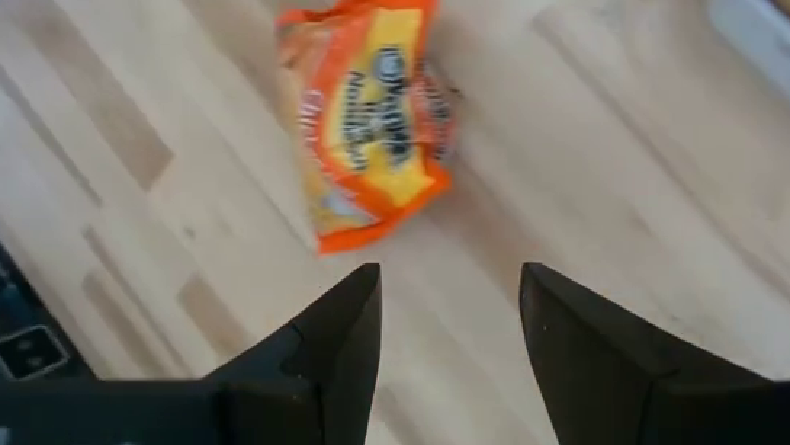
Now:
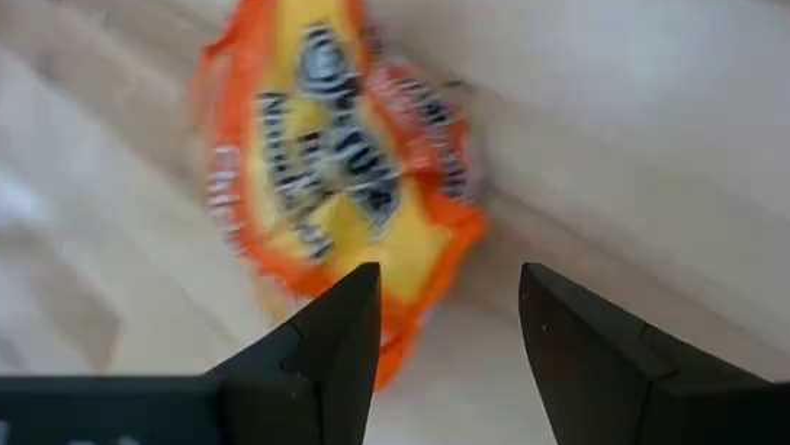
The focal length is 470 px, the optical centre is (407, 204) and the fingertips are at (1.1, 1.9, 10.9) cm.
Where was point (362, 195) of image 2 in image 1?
[390, 145]
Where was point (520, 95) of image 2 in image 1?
[488, 111]
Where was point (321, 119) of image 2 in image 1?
[379, 96]
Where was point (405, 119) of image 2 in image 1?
[424, 112]
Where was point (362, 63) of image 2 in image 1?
[411, 74]
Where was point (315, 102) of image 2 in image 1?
[379, 85]
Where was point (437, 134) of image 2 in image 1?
[439, 125]
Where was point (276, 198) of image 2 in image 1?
[342, 131]
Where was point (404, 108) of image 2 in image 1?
[426, 107]
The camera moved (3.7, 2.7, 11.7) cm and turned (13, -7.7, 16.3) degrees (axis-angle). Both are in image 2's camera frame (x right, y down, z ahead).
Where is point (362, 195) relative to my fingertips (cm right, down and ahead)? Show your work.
In image 1: (390, 145)
Lens distortion: small
With the camera's turn undone = (390, 145) rotated by (-13, 7.7, -16.3) degrees = (452, 249)
Parallax in x = 452 - 362 = 90 px
Pixels from centre = 452 - 407 = 45 px
Depth = (focal length * move right - pixels from centre * move ahead) / parallax = (470 * 3.7 - 45 * 11.7) / 90 = (1739 - 526.5) / 90 = 1212.5 / 90 = 13.5 cm
Right of the camera = (x - centre x) * depth / focal length = (362 - 407) * 13.5 / 470 = -1.3 cm
Down from the camera = (y - centre y) * depth / focal length = (195 - 204) * 13.5 / 470 = -0.3 cm
From the fingertips = (right, down, depth) - fingertips = (-1.3, -0.3, 13.5) - (1.1, 1.9, 10.9) = (-2.4, -2.2, 2.6) cm
Between the fingers? no
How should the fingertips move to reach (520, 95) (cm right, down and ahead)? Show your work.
In image 1: (488, 111)
Lens distortion: small
With the camera's turn undone = (488, 111) rotated by (-13, 7.7, -16.3) degrees = (537, 188)
Parallax in y = 188 - 95 = 93 px
Pixels from centre = 188 - 204 = -16 px
Depth = (focal length * move down - pixels from centre * move ahead) / parallax = (470 * 2.7 - (-16) * 11.7) / 93 = (1269 - (-187.2)) / 93 = 1456.2 / 93 = 15.7 cm
Right of the camera = (x - centre x) * depth / focal length = (520 - 407) * 15.7 / 470 = 3.8 cm
Down from the camera = (y - centre y) * depth / focal length = (95 - 204) * 15.7 / 470 = -3.6 cm
From the fingertips = (right, down, depth) - fingertips = (3.8, -3.6, 15.7) - (1.1, 1.9, 10.9) = (2.7, -5.5, 4.8) cm
Between the fingers? no
